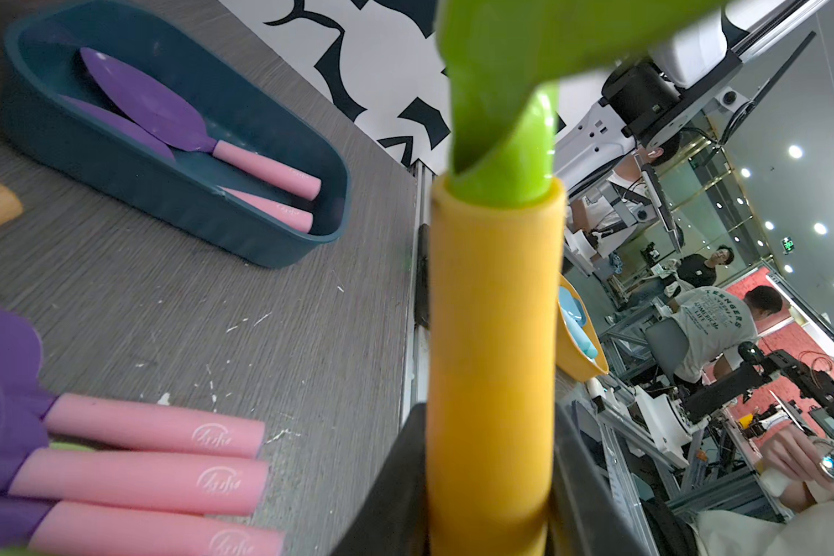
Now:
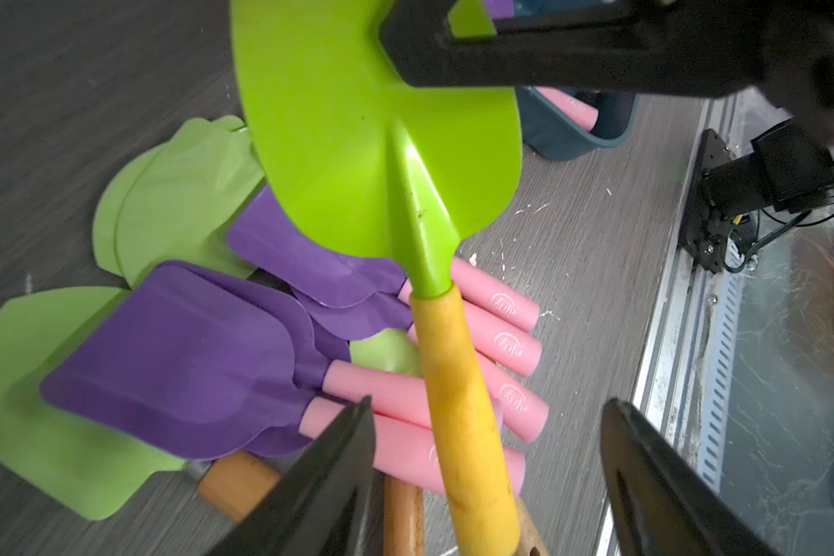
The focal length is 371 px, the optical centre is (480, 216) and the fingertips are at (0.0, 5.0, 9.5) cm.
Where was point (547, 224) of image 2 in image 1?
[272, 335]
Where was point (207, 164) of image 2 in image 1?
out of view
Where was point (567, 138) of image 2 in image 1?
[282, 241]
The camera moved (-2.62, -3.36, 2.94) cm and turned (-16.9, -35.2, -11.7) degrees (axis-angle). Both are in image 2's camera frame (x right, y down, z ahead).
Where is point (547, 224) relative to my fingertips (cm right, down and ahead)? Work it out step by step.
Same point in image 1: (272, 335)
Lens distortion: small
Without the rotation = (272, 335) rotated by (16.9, 35.2, 11.7) degrees = (515, 196)
Shift in x = 515 − 547 = -32 px
Pixels from centre = 515 − 480 = 35 px
Depth = (focal length × move right − pixels from centre × move ahead) ÷ shift = (371 × (-2.62) − 35 × 2.94) ÷ (-32) = (-972.02 − 102.9) ÷ (-32) = -1074.92 ÷ (-32) = 33.6 cm
Right of the camera = (x − centre x) × depth ÷ focal length = (547 − 480) × 33.6 ÷ 371 = 6.1 cm
Down from the camera = (y − centre y) × depth ÷ focal length = (224 − 216) × 33.6 ÷ 371 = 0.7 cm
From the fingertips = (right, down, depth) − fingertips = (6.1, 0.7, 33.6) − (0.0, 5.0, 9.5) = (6.1, -4.3, 24.1) cm
Would the fingertips close on that exact spot? no
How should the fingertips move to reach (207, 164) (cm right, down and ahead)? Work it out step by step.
Same point in image 1: out of view, so can't triangulate
Depth ≈ 20.9 cm
Right of the camera ≈ -15.4 cm
Down from the camera ≈ -2.7 cm
From the fingertips = (right, down, depth) − fingertips = (-15.4, -2.7, 20.9) − (0.0, 5.0, 9.5) = (-15.4, -7.7, 11.4) cm
Would the fingertips close on that exact spot? no
